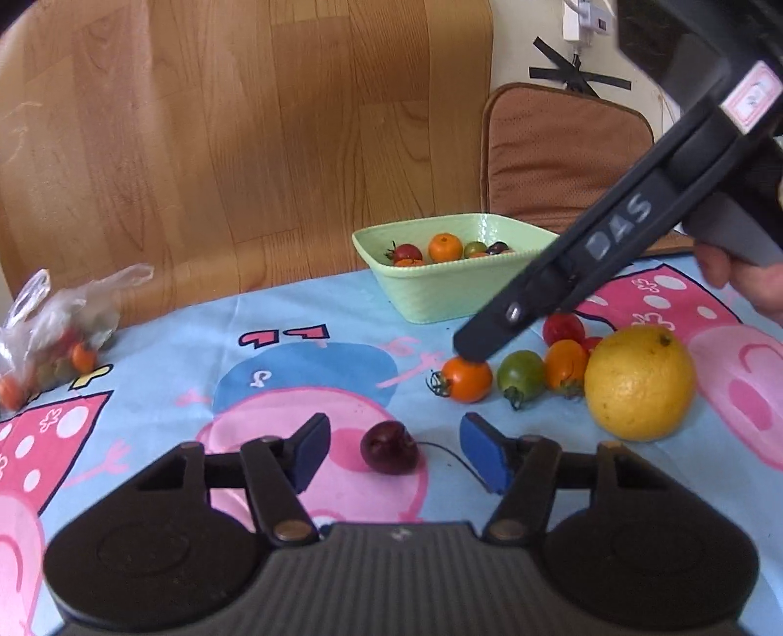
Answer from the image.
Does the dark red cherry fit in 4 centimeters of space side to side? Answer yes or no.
Yes.
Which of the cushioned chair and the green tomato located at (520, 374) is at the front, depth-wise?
In the comparison between the cushioned chair and the green tomato located at (520, 374), the closer to the camera is the green tomato.
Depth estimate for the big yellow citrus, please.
The estimated depth of the big yellow citrus from the camera is 14.7 centimeters.
